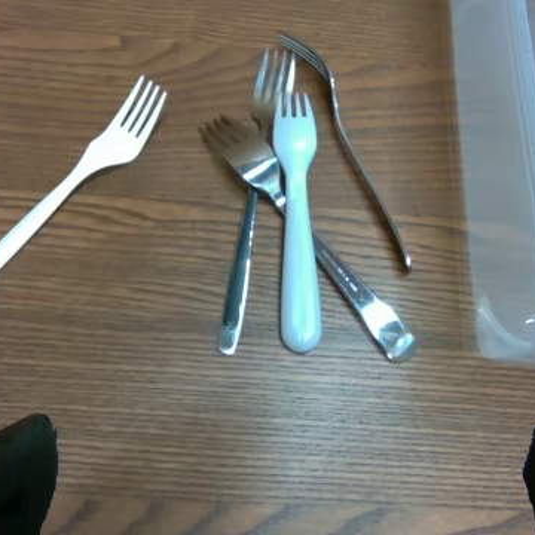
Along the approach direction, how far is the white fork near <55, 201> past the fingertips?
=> The forward distance from the fingertips along the gripper's pointing direction to the white fork near <55, 201> is 0.194 metres.
